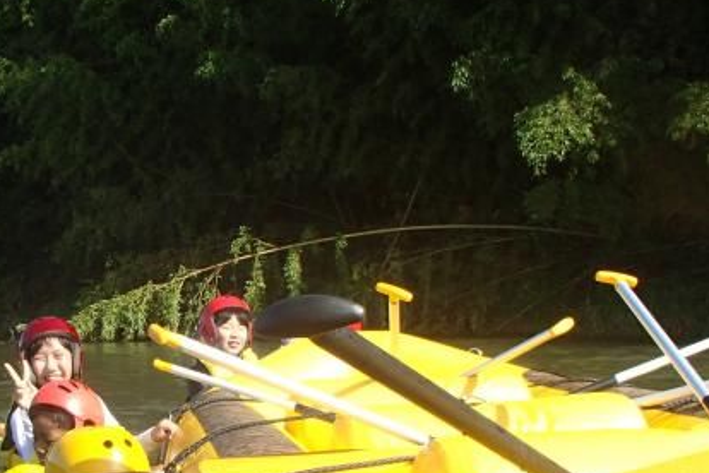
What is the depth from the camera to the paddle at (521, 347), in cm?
459.8
